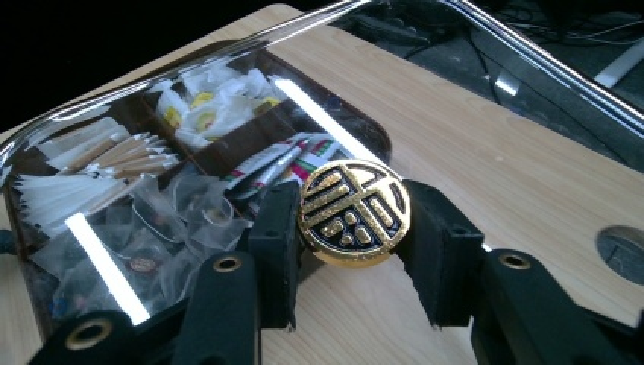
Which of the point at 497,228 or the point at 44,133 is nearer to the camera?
the point at 497,228

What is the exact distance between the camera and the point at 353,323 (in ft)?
0.77

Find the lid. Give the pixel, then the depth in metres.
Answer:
(189, 128), 0.298 metres

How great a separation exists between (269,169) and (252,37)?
18.2cm

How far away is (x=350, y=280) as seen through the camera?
9.94 inches

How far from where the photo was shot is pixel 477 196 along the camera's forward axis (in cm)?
28.9

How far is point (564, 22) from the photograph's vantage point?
59.94 inches

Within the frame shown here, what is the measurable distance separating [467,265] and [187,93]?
33.6 cm

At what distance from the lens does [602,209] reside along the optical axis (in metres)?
0.27

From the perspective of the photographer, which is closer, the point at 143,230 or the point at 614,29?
the point at 143,230

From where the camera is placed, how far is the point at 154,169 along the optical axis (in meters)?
0.27

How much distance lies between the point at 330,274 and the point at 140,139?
21.9cm

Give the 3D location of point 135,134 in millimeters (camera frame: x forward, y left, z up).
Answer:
(344, 194, 50)

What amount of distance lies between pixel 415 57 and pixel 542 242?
58.02 inches

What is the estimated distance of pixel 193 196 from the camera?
243mm

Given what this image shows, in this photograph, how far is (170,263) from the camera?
8.65 inches

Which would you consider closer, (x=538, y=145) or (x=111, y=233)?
(x=111, y=233)

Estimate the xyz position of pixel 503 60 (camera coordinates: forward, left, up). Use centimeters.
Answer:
(148.9, -82.6, 55.4)
